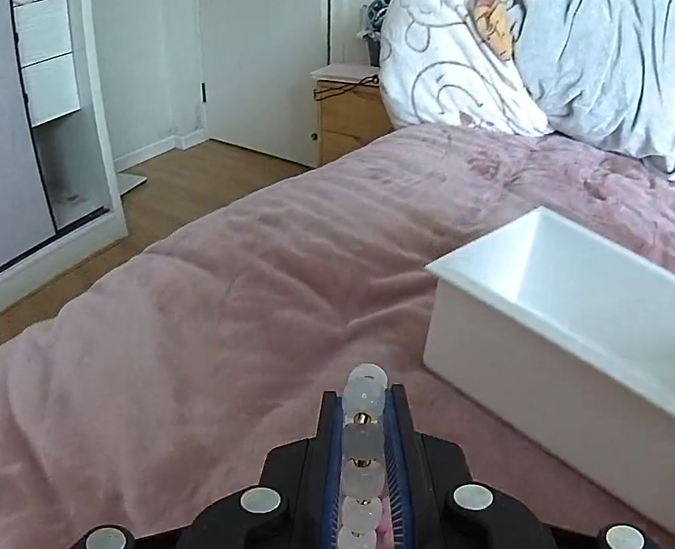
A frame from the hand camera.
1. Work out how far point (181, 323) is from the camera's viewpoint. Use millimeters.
394 mm or so.
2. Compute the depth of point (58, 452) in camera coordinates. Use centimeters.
The camera is 29.5 cm from point (58, 452).
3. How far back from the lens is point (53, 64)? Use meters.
Around 1.299 m.
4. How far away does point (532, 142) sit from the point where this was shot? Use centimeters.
About 88.0 cm.
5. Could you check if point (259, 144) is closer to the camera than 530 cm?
Yep
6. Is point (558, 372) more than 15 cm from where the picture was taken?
Yep
